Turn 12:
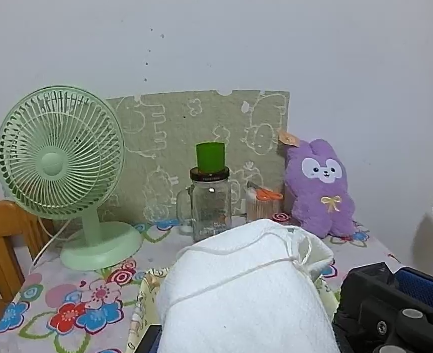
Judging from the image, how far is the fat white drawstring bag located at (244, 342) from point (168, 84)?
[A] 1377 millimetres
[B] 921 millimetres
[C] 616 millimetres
[C] 616 millimetres

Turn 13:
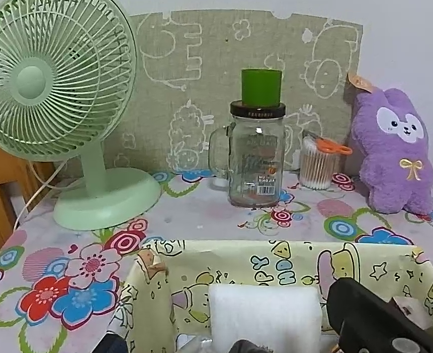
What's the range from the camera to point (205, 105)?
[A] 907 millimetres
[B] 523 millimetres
[B] 523 millimetres

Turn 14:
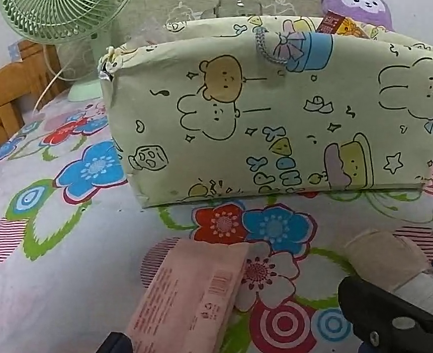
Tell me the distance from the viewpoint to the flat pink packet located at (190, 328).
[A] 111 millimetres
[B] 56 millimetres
[A] 111 millimetres

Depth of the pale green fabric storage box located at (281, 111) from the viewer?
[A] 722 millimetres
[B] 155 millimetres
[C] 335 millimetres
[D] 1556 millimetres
[B] 155 millimetres

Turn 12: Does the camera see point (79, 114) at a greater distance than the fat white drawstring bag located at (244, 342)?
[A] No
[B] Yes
[B] Yes

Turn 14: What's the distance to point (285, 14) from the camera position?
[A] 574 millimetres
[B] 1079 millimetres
[A] 574 millimetres

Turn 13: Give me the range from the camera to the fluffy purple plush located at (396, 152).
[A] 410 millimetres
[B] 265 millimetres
[A] 410 millimetres

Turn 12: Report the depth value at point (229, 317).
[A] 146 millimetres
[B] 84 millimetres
[B] 84 millimetres

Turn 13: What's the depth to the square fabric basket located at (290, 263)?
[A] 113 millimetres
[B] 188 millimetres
[B] 188 millimetres

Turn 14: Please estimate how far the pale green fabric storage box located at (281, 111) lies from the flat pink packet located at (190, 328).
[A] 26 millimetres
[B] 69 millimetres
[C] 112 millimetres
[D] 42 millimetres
[C] 112 millimetres

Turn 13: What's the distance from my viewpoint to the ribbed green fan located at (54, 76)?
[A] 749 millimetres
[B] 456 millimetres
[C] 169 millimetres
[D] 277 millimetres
[D] 277 millimetres

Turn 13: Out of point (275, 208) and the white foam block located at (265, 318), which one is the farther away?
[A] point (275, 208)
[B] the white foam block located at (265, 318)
[A] point (275, 208)

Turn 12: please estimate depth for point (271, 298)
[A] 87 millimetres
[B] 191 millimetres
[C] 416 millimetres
[A] 87 millimetres

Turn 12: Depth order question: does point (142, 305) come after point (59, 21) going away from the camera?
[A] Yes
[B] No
[B] No

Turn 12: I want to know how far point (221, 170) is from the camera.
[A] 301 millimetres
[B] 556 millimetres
[B] 556 millimetres

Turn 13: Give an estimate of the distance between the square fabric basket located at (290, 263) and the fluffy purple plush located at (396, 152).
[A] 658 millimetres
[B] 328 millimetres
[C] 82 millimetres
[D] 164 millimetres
[B] 328 millimetres

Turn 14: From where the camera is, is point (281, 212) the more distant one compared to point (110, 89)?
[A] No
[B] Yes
[B] Yes

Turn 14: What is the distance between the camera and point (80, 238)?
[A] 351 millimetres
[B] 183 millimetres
[B] 183 millimetres

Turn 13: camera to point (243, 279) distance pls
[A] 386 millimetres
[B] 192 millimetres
[B] 192 millimetres

